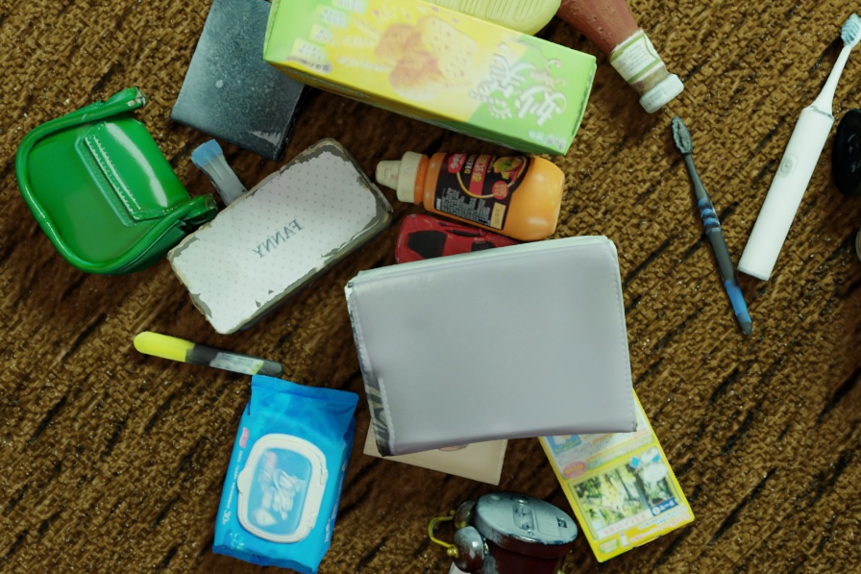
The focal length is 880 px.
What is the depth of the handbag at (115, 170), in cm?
69.9
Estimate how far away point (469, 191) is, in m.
0.666
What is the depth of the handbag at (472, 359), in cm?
66.5
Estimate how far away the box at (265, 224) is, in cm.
70.4
